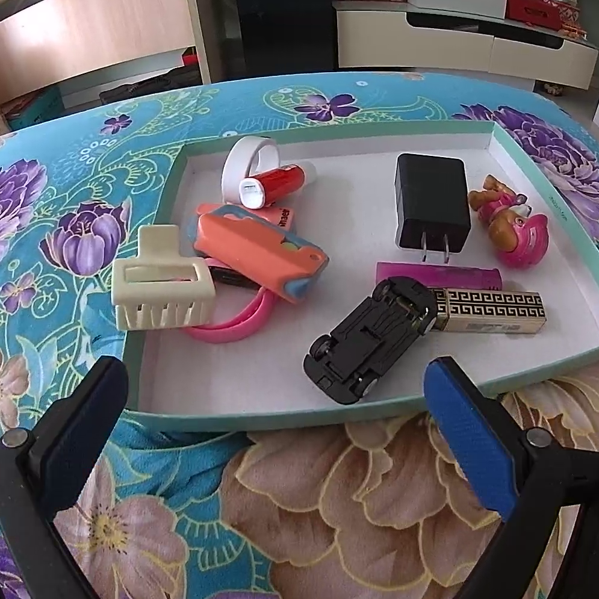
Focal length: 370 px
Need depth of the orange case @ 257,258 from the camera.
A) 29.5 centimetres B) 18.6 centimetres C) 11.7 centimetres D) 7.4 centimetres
B)
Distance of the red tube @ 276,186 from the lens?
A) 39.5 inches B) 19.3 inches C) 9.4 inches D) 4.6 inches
C)
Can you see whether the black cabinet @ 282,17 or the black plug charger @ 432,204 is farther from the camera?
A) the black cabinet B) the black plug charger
A)
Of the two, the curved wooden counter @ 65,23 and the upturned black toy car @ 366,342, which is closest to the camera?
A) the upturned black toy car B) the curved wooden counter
A)
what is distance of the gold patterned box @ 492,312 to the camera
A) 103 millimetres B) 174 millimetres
B)
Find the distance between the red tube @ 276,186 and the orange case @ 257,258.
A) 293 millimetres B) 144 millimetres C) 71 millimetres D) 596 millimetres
C)
